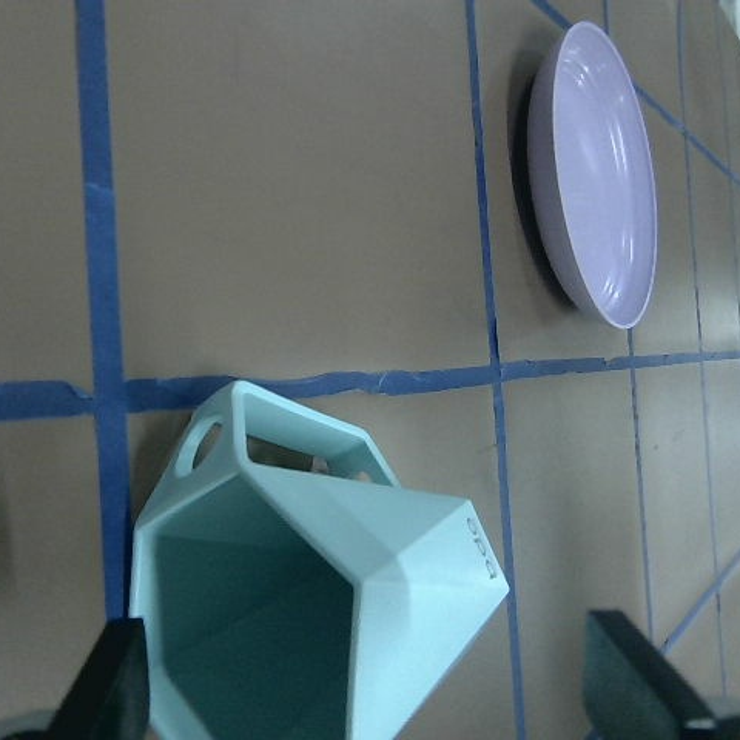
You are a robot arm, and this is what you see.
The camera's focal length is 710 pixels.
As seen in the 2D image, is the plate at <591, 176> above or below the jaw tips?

above

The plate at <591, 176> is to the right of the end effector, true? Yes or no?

yes

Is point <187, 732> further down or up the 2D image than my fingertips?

down

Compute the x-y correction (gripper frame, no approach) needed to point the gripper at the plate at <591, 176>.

right: 18.5 centimeters, then up: 15.6 centimeters

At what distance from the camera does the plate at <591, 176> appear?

50.4 centimeters

